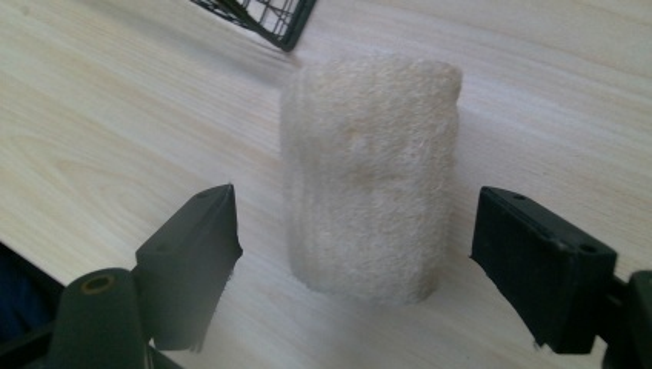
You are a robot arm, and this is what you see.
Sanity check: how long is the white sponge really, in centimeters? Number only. 7.7
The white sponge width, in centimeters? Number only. 5.4
